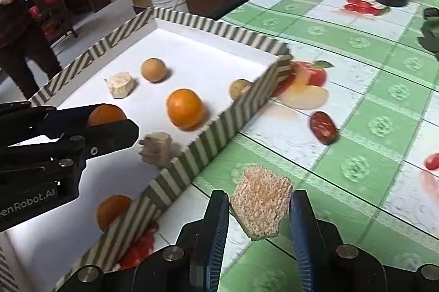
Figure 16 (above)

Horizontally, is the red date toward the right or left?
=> Right
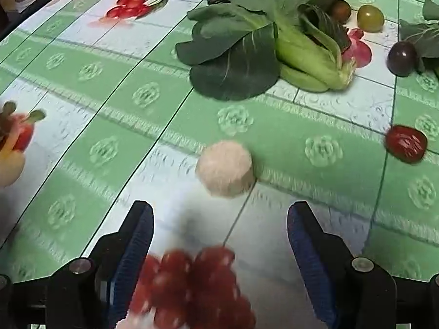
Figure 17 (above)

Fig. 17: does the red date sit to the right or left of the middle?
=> Right
